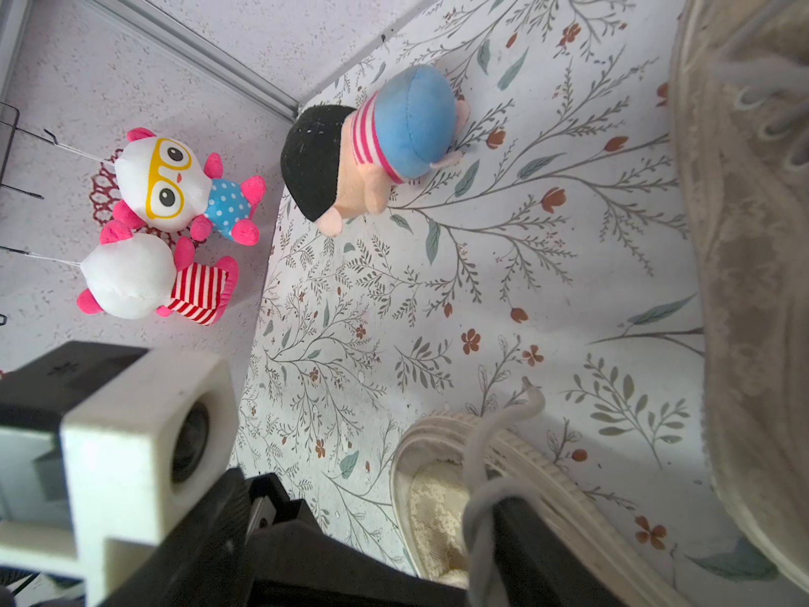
If the image is covered over from the top downward, is the beige shoe located at (x=761, y=74) hidden before the shoelace located at (x=488, y=491)?

Yes.

To look directly at the beige shoe located at (x=761, y=74), should a person sharing the camera's viewpoint turn left or right?

Right.

A tool is carried from the shoelace located at (x=488, y=491) straight over to the beige shoe located at (x=761, y=74). Does it head right or left in the picture?

Right.

